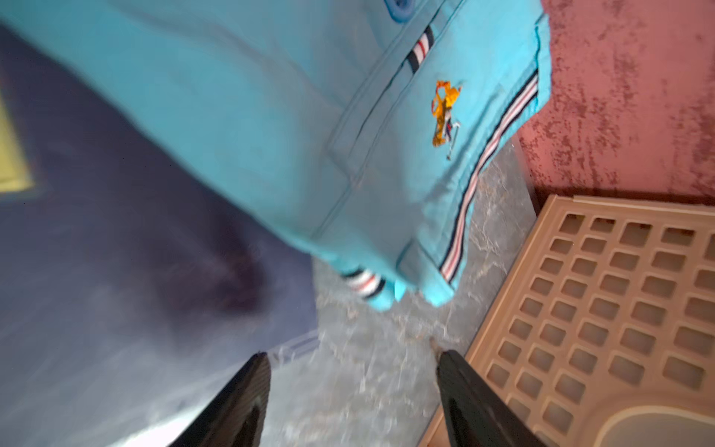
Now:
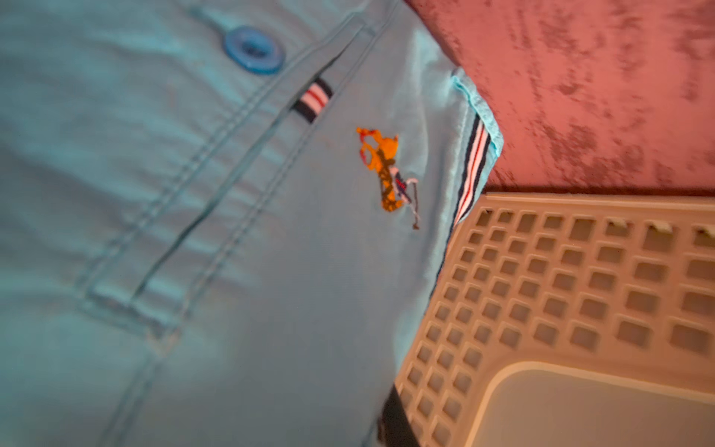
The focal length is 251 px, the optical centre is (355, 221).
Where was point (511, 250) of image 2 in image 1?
[614, 265]
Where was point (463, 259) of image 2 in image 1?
[544, 269]
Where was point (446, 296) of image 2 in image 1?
[523, 309]
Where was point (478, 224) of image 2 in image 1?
[563, 229]
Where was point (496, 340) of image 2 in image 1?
[604, 371]
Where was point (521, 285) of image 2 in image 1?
[634, 307]
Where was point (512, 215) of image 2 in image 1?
[613, 223]
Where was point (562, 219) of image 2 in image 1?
[691, 235]
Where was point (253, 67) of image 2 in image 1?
moved
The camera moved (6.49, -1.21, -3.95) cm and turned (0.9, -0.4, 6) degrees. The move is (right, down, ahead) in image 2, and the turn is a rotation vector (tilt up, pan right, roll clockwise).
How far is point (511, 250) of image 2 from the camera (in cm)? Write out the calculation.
Match in image 1: (614, 265)
Lens distortion: small
Without the rotation = (614, 265) rotated by (-0.9, 0.4, -6) degrees = (622, 242)
Disparity in x = 622 - 511 = 111 px
Pixels from centre = 622 - 355 = 267 px
Depth = (focal length * move right - pixels from centre * move ahead) / disparity = (251 * 6.49 - 267 * (-3.95)) / 111 = (1628.99 - (-1054.65)) / 111 = 2683.64 / 111 = 24.2 cm
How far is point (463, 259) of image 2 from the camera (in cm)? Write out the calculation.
Match in image 1: (544, 269)
Lens distortion: small
Without the rotation = (544, 269) rotated by (-0.9, 0.4, -6) degrees = (551, 253)
Disparity in x = 551 - 463 = 88 px
Pixels from centre = 551 - 355 = 196 px
Depth = (focal length * move right - pixels from centre * move ahead) / disparity = (251 * 6.49 - 196 * (-3.95)) / 88 = (1628.99 - (-774.2)) / 88 = 2403.19 / 88 = 27.3 cm
